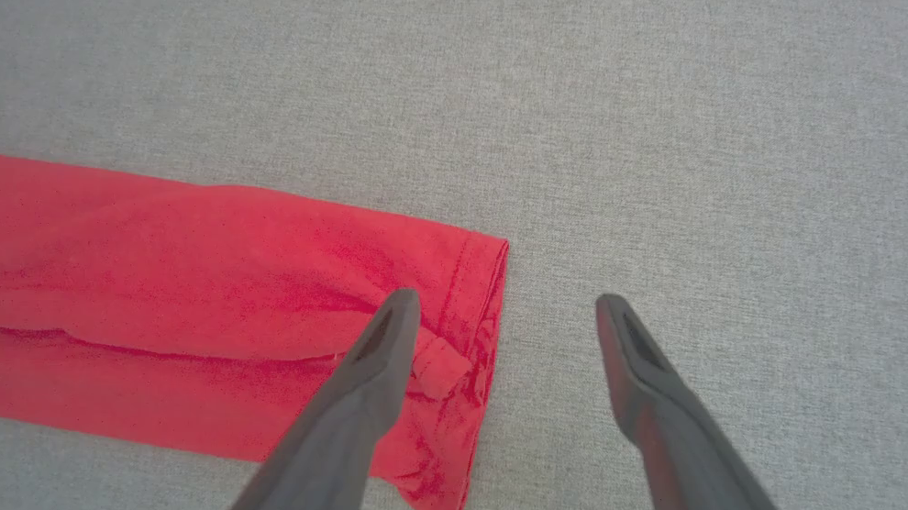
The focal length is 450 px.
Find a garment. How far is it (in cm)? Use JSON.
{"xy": [141, 307], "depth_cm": 20.8}
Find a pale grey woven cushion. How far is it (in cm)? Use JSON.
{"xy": [748, 122], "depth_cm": 23.0}
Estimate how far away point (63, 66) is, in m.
0.273
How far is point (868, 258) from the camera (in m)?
0.210
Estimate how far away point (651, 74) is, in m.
0.242
